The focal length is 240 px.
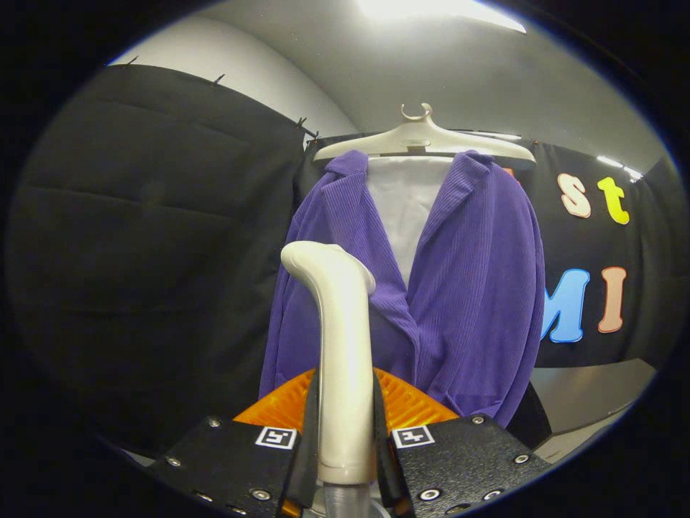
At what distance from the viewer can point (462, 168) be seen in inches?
9.93

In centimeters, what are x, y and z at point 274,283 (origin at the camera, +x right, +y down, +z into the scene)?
(-27.3, 10.8, 87.7)

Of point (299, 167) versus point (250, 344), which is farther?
point (299, 167)

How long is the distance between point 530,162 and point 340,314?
39.3 centimetres

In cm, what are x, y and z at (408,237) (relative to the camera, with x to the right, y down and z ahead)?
(8.0, -3.2, 29.0)

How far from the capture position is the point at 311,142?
3.729ft

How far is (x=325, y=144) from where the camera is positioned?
3.570 feet

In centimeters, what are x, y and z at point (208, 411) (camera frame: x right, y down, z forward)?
(-53.4, 66.7, 60.5)

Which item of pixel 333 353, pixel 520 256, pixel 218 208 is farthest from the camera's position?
pixel 218 208

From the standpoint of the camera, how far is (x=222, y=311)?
745mm

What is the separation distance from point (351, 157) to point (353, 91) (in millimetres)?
2431

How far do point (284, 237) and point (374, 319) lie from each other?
80.3 centimetres

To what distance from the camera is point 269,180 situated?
95.5 centimetres

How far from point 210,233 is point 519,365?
0.891 m

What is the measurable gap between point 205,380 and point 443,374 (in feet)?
2.754

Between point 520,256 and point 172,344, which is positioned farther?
point 172,344

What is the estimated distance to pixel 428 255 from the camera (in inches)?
10.38

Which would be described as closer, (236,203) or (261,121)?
(236,203)

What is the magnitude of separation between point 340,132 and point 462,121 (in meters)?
1.448

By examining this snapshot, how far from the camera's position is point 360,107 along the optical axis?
2.193 m

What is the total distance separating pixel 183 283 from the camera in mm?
635

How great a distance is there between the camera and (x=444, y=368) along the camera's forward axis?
0.205m

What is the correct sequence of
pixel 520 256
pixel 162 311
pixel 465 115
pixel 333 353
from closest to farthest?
pixel 333 353 → pixel 520 256 → pixel 162 311 → pixel 465 115
